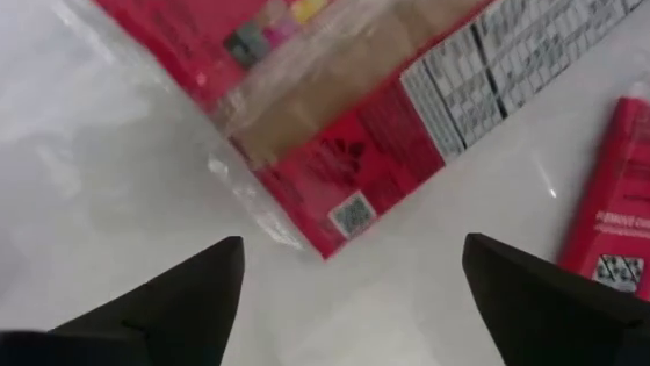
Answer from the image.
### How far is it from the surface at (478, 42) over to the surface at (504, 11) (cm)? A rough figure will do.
It's about 1 cm.

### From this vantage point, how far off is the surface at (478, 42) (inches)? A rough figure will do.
Close to 4 in.

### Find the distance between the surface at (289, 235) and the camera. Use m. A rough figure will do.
Depth: 0.13 m.

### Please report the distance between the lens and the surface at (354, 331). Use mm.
The depth is 147 mm.

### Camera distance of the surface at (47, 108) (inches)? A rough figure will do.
Looks like 4 in.

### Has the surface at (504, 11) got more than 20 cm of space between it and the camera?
no

